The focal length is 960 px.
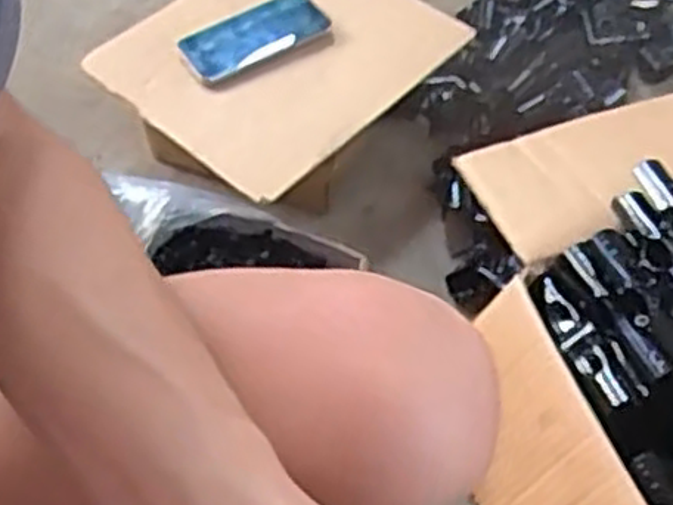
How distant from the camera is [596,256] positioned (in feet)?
2.40

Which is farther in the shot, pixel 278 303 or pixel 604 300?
pixel 604 300

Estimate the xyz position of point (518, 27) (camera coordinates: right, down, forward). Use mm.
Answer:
(201, -249, 1058)

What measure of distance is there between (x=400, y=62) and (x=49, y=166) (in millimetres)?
623

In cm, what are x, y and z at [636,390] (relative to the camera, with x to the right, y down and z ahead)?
(21.5, 9.9, 68.9)

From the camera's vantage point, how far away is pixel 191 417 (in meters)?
0.33

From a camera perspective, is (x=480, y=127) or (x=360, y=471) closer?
(x=360, y=471)

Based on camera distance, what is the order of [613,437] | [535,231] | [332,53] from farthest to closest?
[332,53] → [535,231] → [613,437]

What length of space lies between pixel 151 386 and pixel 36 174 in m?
0.11

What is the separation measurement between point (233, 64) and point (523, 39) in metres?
0.33

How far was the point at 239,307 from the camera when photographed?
15.66 inches

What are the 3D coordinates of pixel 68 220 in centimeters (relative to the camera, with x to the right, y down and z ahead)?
(-10.5, -1.2, 37.8)

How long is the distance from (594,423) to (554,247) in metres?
0.15

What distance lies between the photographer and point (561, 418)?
2.283 ft

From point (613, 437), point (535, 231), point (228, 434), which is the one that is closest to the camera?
point (228, 434)

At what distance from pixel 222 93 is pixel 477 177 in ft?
0.86

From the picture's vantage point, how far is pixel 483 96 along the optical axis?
101.2cm

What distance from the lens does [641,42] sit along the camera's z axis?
107.0 cm

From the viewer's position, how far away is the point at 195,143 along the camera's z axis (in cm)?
87.2

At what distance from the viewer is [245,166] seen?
2.820ft

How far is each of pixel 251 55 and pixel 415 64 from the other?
0.17 m

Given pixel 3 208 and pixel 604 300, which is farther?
pixel 604 300

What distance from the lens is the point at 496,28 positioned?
1.06m
